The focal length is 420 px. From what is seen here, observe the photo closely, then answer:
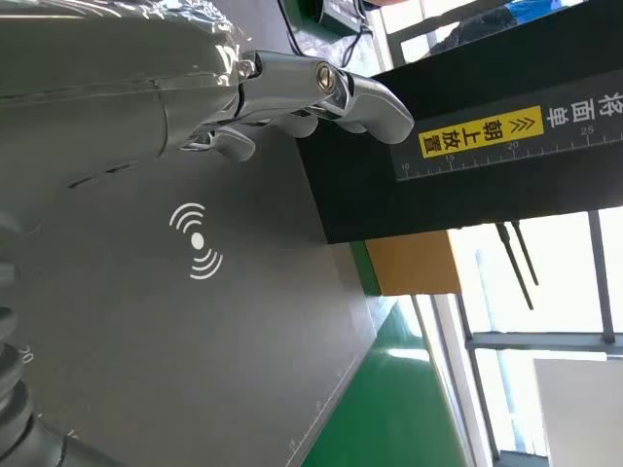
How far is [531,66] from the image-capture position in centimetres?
31.2

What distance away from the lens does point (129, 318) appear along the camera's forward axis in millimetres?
247

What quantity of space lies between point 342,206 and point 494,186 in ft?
0.484

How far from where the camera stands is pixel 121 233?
0.826ft

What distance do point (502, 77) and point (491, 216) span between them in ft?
0.375

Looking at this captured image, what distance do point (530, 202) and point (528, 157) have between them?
0.125ft

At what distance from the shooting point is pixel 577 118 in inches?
12.22

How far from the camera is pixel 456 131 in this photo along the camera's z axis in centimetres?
35.5

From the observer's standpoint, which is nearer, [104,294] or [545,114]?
[104,294]

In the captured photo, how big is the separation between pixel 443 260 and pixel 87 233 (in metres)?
0.482

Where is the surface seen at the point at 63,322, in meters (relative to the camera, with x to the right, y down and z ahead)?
(-0.127, 0.046, 0.211)

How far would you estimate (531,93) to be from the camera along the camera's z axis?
0.318m

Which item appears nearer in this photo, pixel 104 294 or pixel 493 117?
pixel 104 294

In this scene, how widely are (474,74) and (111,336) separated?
320 mm

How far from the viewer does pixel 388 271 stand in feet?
2.116

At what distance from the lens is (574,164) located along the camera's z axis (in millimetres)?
322

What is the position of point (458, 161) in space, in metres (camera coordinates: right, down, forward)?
(0.126, -0.062, 0.362)

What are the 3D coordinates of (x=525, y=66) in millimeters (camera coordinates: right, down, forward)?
(159, -125, 314)

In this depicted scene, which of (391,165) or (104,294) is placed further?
(391,165)

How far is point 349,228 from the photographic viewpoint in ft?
1.459

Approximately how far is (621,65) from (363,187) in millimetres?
217
